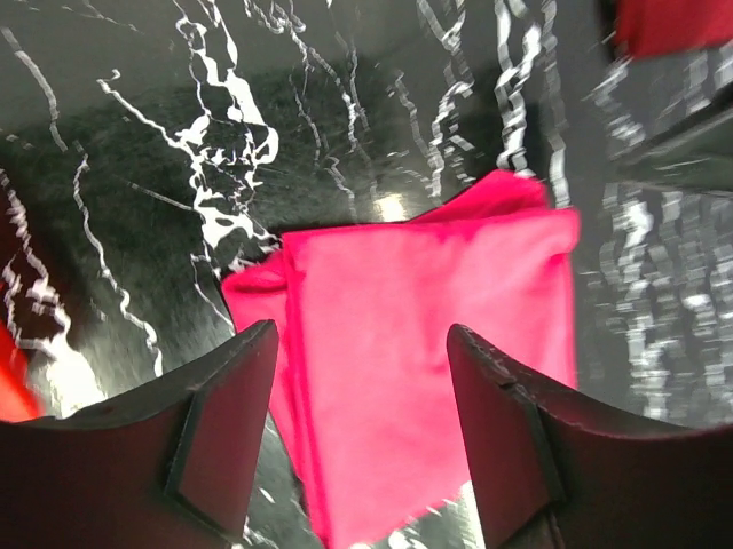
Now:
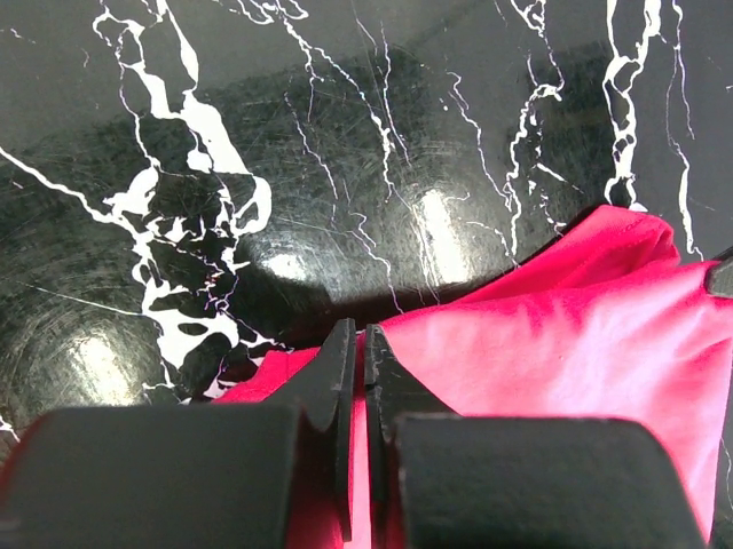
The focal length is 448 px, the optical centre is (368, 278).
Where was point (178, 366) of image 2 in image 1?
[213, 246]
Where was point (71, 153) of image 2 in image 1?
[159, 102]
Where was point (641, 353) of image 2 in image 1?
[516, 262]
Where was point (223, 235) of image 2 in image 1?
[247, 162]
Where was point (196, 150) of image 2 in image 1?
[233, 106]
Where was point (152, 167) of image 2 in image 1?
[206, 115]
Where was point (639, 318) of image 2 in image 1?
[514, 237]
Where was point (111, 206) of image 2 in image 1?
[180, 137]
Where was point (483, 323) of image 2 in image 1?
[411, 229]
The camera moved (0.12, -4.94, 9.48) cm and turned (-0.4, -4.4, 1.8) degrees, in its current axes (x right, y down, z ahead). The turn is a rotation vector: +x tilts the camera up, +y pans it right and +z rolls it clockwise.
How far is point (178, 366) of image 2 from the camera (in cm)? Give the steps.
Match in image 1: (213, 246)
Lens distortion: small
Without the rotation = (213, 246) rotated by (0.4, 4.4, -1.8) degrees = (250, 248)
Disparity in y = 248 - 366 = -118 px
Pixels from centre = 248 - 278 = -30 px
Depth = (focal length × move down - pixels from centre × move ahead) / disparity = (448 × (-4.94) - (-30) × 9.48) / (-118) = (-2213.12 - (-284.4)) / (-118) = -1928.72 / (-118) = 16.3 cm
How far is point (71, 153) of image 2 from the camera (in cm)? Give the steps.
Match in image 1: (159, 102)
Lens distortion: small
Without the rotation = (159, 102) rotated by (0.4, 4.4, -1.8) degrees = (194, 110)
Disparity in x = 194 - 71 = 123 px
Pixels from centre = 194 - 368 = -174 px
Depth = (focal length × move right - pixels from centre × move ahead) / disparity = (448 × 0.12 - (-174) × 9.48) / 123 = (53.76 - (-1649.52)) / 123 = 1703.28 / 123 = 13.8 cm
